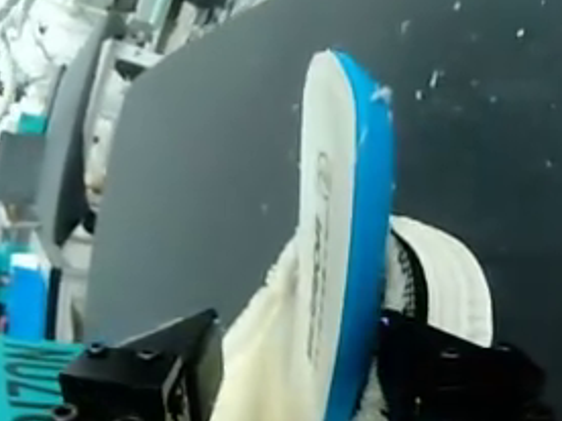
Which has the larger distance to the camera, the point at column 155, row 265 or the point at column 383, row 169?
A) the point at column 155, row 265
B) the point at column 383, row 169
A
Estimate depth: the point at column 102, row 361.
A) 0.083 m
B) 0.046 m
A
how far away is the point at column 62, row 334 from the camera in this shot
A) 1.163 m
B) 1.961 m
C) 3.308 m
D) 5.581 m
A
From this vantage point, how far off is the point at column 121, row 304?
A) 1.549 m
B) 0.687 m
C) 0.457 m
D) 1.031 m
C
